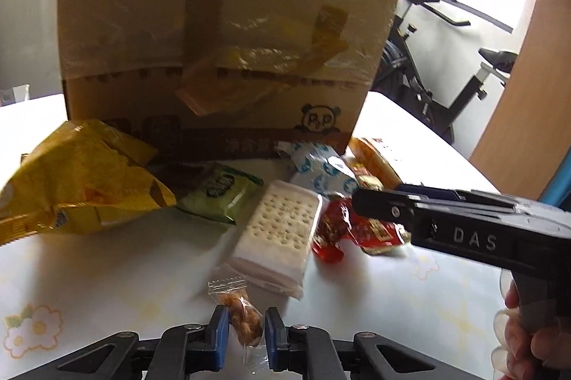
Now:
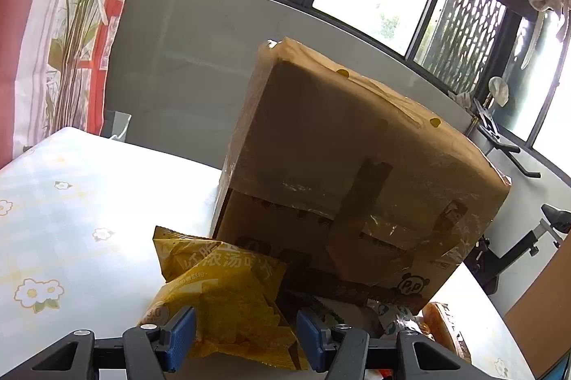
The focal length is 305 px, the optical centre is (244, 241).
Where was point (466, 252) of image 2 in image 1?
[372, 67]
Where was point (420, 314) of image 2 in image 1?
[348, 154]
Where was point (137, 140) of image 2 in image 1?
hidden
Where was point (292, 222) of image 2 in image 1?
[138, 85]
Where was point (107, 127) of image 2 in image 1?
hidden
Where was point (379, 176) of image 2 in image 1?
[212, 2]
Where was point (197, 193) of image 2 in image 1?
hidden
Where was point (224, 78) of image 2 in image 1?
hidden
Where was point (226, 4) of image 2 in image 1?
out of view
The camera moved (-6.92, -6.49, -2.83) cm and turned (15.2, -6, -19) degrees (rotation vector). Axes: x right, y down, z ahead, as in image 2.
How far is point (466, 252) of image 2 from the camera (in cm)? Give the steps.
Match in image 1: (372, 67)
Lens distortion: too large to triangulate
Depth by eye ≈ 29.1 cm
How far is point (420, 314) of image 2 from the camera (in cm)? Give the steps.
Match in image 1: (348, 154)
Lens distortion: too large to triangulate
Depth by eye ≈ 36.0 cm
